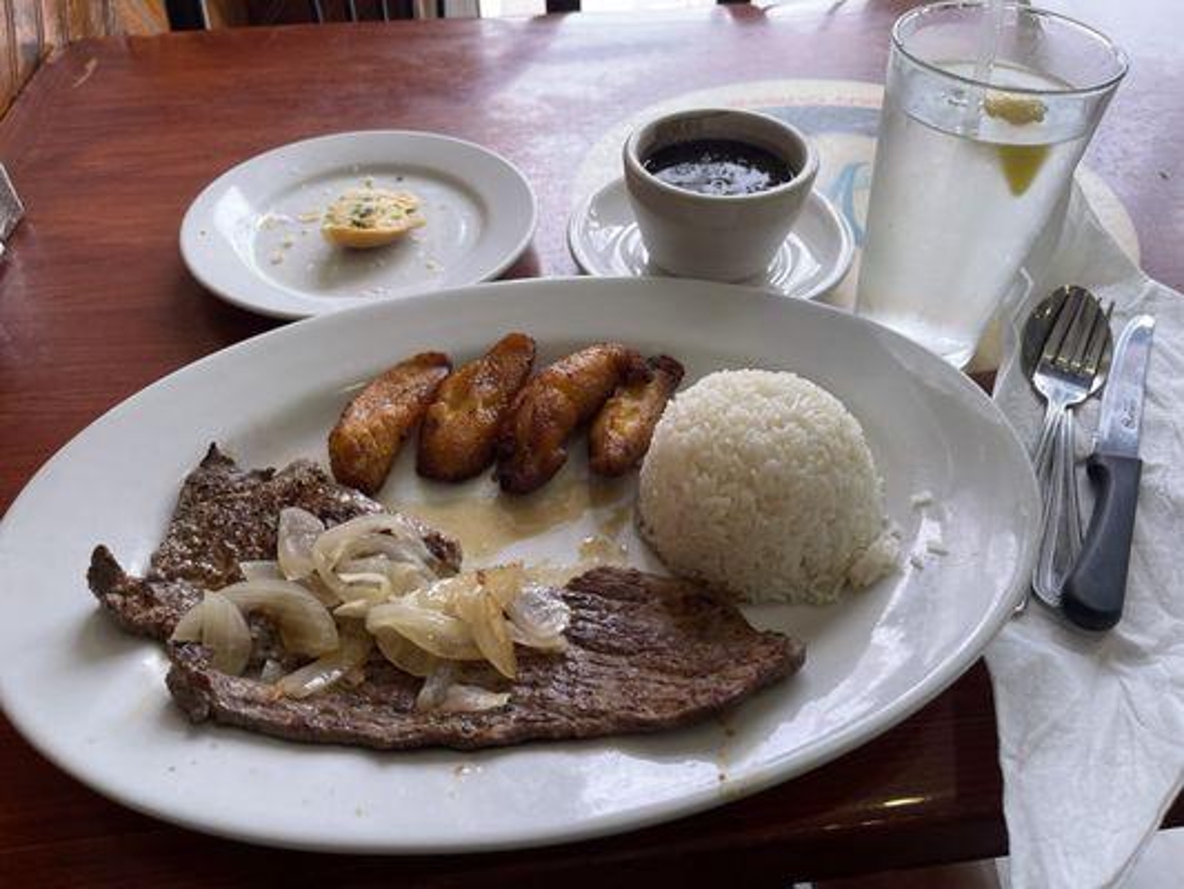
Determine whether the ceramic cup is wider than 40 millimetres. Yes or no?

yes

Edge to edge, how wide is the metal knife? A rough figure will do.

approximately 18 millimetres

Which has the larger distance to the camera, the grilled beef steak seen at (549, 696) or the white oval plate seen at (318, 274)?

the white oval plate

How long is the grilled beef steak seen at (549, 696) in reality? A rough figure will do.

approximately 247 millimetres

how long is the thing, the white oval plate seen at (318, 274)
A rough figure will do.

approximately 177 millimetres

